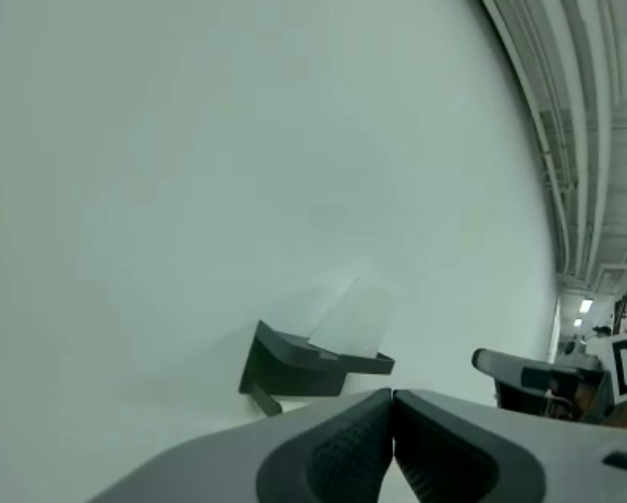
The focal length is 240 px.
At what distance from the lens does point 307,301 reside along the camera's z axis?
1.069ft

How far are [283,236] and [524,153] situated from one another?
147.4cm

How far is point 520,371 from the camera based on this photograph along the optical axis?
0.474 feet

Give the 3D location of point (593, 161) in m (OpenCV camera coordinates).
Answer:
(1.883, -0.748, 0.894)

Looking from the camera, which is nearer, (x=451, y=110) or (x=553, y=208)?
(x=451, y=110)

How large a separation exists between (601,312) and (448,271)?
544.0 centimetres

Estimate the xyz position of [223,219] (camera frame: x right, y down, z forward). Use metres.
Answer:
(-0.100, -0.036, 0.273)

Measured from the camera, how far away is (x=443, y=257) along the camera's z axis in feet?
1.660

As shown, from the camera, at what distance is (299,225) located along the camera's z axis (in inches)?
12.59

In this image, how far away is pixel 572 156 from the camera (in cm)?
99.7

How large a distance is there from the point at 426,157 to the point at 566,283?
4390mm

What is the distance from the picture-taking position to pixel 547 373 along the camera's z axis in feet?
0.427

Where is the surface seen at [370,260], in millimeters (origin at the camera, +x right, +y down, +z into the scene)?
(92, 14, 383)

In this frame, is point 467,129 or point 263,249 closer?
point 263,249

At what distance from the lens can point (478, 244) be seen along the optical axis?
2.017 ft

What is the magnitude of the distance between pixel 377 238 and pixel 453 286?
0.308 m

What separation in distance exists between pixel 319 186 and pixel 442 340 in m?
0.485

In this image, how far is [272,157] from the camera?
299 mm

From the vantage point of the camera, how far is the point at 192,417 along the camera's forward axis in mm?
246

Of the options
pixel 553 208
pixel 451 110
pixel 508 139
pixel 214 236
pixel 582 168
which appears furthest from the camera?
pixel 553 208

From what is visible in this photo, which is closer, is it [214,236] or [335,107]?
[214,236]

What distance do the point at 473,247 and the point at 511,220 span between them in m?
0.466

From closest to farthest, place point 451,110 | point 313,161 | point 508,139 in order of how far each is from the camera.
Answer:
point 313,161 < point 451,110 < point 508,139
